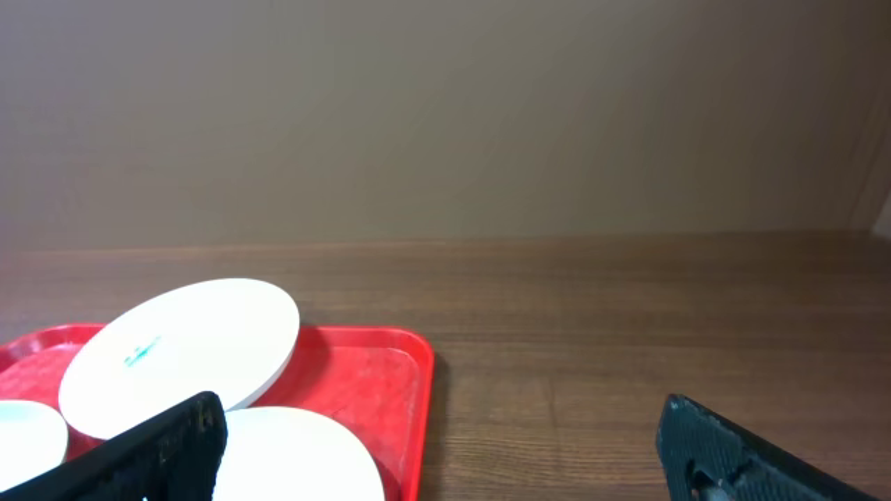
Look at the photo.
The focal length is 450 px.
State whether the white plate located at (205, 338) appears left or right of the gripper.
left

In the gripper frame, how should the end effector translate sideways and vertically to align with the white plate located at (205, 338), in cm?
left: 22.2; down: 17.9

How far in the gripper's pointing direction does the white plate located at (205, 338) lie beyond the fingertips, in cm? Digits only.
27.3

